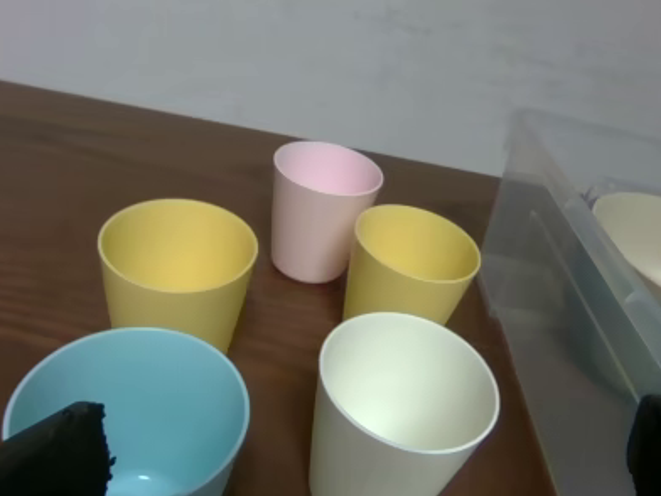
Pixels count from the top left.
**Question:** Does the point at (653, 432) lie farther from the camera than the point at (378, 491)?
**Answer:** no

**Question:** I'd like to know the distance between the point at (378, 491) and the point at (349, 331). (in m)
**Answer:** 0.068

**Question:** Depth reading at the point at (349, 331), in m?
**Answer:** 0.253

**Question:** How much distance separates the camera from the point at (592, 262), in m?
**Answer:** 0.243

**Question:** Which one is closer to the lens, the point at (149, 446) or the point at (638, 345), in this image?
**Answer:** point at (638, 345)

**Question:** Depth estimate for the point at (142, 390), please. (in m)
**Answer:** 0.234

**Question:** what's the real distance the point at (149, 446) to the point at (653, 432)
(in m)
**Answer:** 0.219

